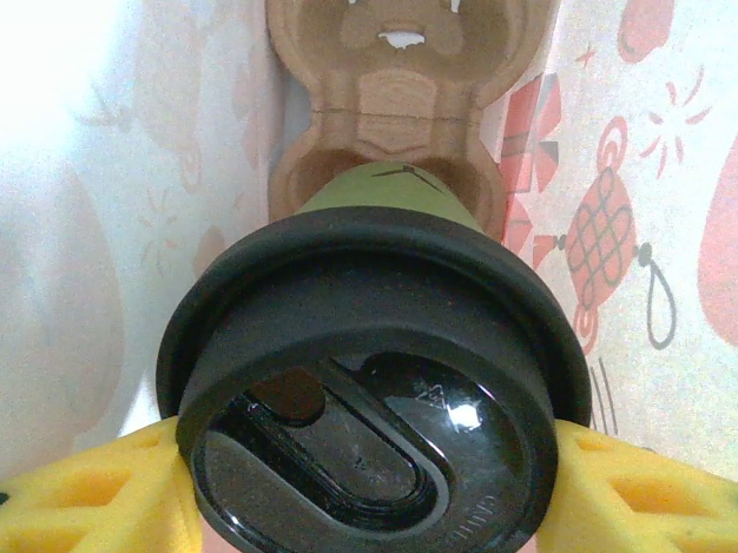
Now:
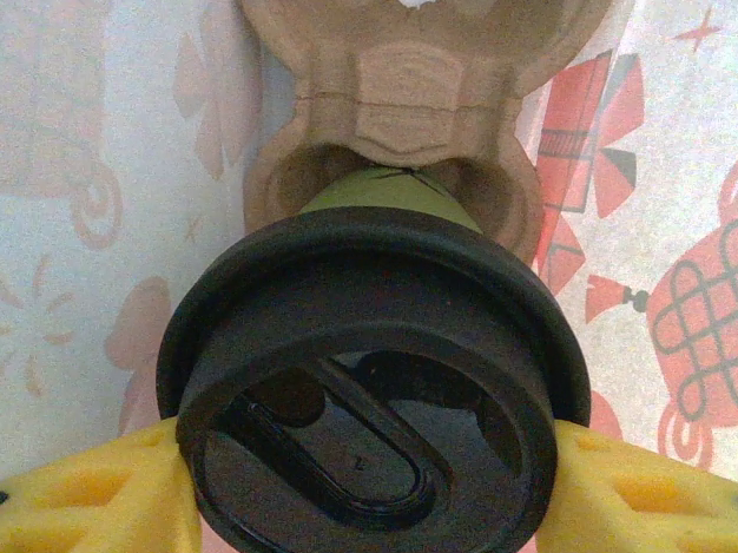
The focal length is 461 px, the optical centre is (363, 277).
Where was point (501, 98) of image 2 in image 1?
[467, 110]
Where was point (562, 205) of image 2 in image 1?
[516, 189]
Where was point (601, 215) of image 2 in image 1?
[540, 190]
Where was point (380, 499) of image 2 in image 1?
moved
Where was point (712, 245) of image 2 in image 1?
[595, 189]
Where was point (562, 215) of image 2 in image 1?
[516, 196]
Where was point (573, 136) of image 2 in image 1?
[520, 137]
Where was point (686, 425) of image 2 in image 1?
[586, 313]
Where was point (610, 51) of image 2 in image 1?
[541, 74]
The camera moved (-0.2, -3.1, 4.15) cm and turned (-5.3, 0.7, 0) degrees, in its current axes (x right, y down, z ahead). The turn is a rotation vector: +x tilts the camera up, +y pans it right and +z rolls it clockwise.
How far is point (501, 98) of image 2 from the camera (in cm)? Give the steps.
Match in image 1: (467, 110)
Lens distortion: small
With the camera's turn undone = (467, 110) rotated by (5.3, -0.7, 0) degrees = (465, 60)
Shift in y = 60 - 98 = -38 px
Pixels from centre = 60 - 277 = -217 px
Depth = (focal length · move down - pixels from centre · move ahead) / shift = (461 · (-3.1) - (-217) · 4.15) / (-38) = (-1429.1 - (-900.55)) / (-38) = -528.55 / (-38) = 13.9 cm
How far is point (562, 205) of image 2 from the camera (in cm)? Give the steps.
Match in image 1: (516, 189)
Lens distortion: small
With the camera's turn undone = (516, 189) rotated by (5.3, -0.7, 0) degrees = (513, 144)
Shift in y = 144 - 205 = -61 px
Pixels from centre = 144 - 277 = -133 px
Depth = (focal length · move down - pixels from centre · move ahead) / shift = (461 · (-3.1) - (-133) · 4.15) / (-61) = (-1429.1 - (-551.95)) / (-61) = -877.15 / (-61) = 14.4 cm
